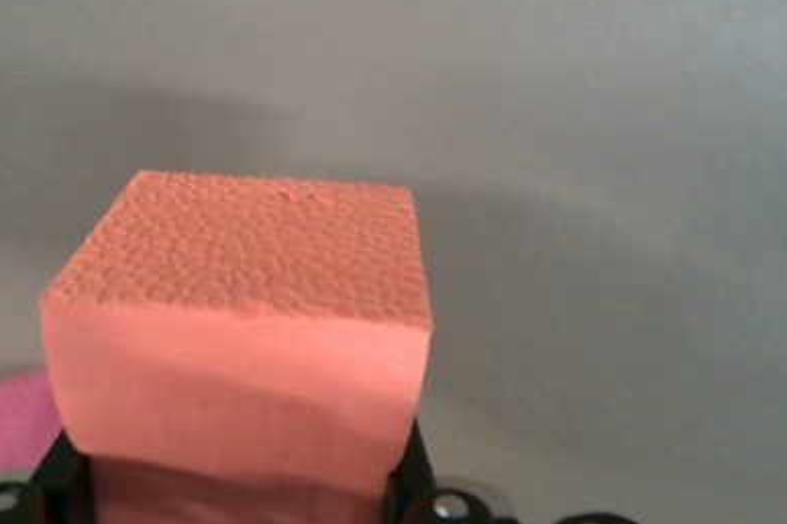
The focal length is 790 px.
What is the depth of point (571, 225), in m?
0.256
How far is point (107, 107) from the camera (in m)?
0.261
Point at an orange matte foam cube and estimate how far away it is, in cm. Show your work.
Location: (237, 321)
Endpoints: (54, 387), (415, 408)
Span in pixels = √((415 − 54)² + (408 − 387)²) = 362 px
True span ≈ 5.4 cm
Depth = focal length × true span / span in pixels = 790 × 5.4 / 362 = 11.8 cm
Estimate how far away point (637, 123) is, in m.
0.245
